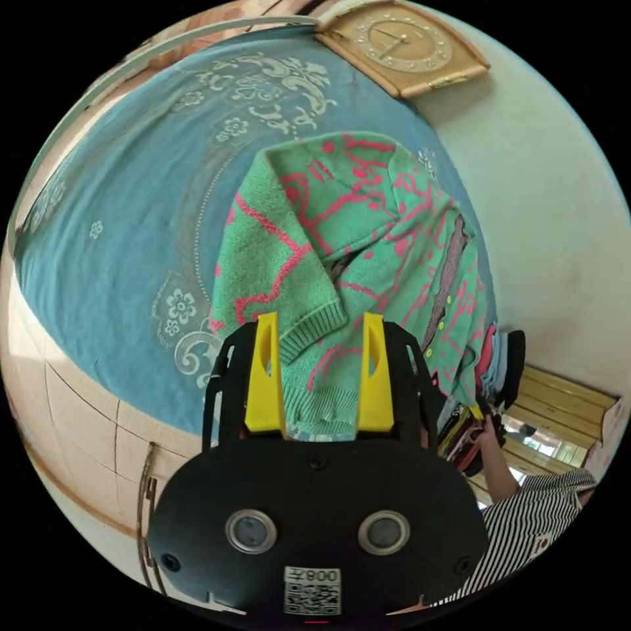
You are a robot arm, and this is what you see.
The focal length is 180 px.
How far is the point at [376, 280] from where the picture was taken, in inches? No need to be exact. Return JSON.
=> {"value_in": 11}
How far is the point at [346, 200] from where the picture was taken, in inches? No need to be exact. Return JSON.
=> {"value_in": 10}
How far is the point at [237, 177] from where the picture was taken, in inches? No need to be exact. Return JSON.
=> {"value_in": 8}
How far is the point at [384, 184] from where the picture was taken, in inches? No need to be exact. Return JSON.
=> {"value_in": 11}
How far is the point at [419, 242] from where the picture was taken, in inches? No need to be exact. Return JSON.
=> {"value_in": 14}
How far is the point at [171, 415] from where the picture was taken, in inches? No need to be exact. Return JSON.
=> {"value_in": 8}
